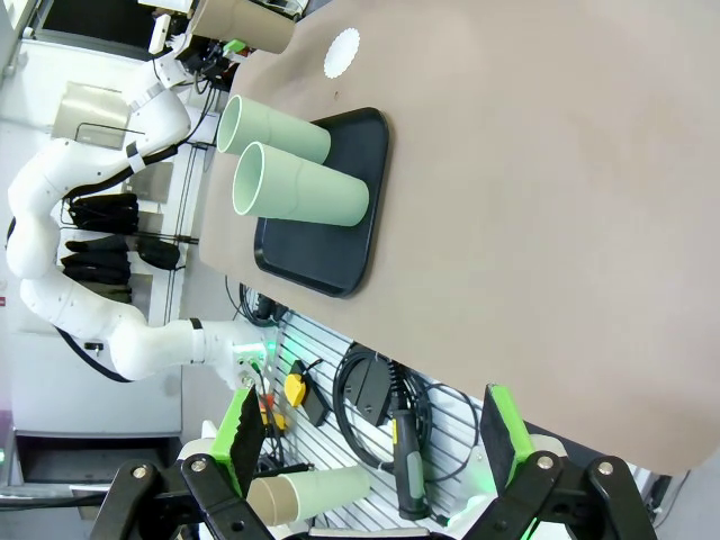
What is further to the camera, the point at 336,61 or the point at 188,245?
the point at 188,245

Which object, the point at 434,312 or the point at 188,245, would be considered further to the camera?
the point at 188,245

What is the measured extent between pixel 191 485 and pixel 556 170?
1.178 feet

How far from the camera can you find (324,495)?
628mm

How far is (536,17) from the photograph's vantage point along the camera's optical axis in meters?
0.34

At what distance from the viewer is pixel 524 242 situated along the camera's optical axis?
1.157 ft

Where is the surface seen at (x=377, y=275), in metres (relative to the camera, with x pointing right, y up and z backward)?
(0.020, 0.007, -0.505)

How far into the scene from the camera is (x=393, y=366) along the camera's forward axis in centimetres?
65.1

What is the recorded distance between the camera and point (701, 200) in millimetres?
227

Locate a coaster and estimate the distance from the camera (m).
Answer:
(340, 51), 0.619 m

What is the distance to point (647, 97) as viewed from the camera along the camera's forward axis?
0.26m

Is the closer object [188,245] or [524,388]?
[524,388]

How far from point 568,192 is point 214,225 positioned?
898 mm

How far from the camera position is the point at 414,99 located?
477mm

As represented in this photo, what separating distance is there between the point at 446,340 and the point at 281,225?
40.5 centimetres

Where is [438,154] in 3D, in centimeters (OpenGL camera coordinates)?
(8.6, 14.2, -44.1)

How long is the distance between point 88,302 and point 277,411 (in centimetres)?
51.6

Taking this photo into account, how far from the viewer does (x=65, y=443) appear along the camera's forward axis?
3.87 metres
